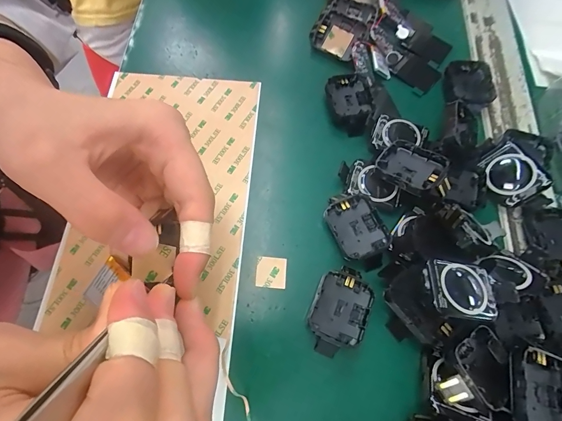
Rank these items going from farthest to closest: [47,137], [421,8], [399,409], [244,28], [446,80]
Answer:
[244,28] > [421,8] > [446,80] > [399,409] > [47,137]

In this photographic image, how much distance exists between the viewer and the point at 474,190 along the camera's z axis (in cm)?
24.2

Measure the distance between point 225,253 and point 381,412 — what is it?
130mm

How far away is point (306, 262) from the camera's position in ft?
0.760

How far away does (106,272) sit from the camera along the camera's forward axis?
15.0cm

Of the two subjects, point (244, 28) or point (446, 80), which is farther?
point (244, 28)

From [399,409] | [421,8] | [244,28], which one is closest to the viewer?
[399,409]

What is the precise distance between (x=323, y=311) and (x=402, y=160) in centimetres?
12.2

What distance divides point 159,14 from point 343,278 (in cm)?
57.2

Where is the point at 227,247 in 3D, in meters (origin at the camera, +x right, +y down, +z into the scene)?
(-0.037, 0.025, 0.221)

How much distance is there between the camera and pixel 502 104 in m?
0.281

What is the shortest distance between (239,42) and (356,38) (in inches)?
10.99

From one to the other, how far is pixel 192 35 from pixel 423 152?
47.6 cm

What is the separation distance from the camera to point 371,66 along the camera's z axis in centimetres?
27.6

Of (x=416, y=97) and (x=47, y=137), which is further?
(x=416, y=97)

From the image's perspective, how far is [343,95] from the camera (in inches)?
10.52

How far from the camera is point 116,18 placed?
1.767ft

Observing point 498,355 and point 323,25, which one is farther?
point 323,25

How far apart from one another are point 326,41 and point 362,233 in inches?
6.85

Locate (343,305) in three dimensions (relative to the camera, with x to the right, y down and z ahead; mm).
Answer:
(38, 59, 208)

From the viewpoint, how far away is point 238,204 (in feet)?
0.769

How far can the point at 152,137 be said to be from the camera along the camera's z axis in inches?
5.34

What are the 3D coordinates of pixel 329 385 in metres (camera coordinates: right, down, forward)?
(0.028, 0.104, 0.199)
